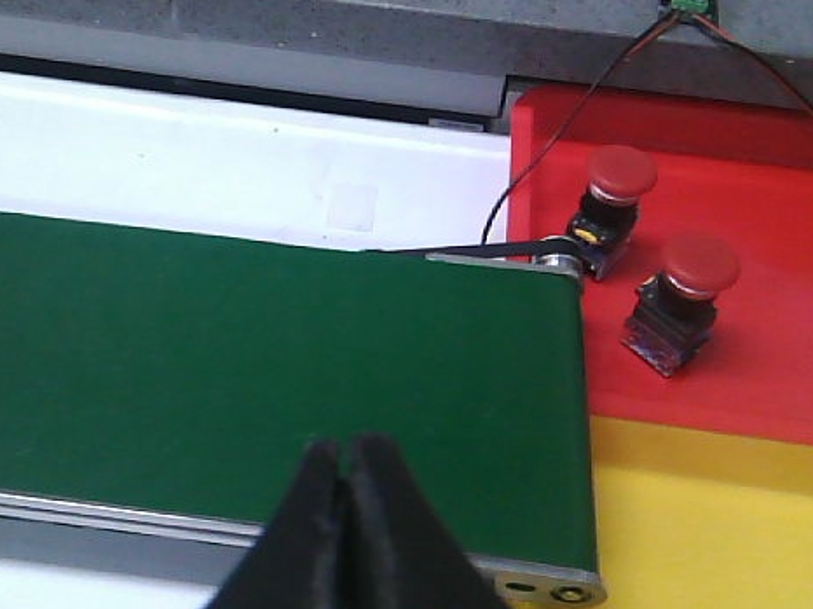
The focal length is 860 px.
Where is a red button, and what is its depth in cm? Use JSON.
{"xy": [702, 264], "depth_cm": 42.2}
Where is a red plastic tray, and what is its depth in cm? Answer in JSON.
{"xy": [806, 356], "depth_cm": 48.2}
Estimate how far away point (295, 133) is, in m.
0.593
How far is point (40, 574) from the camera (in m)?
0.394
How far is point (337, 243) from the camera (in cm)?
52.8
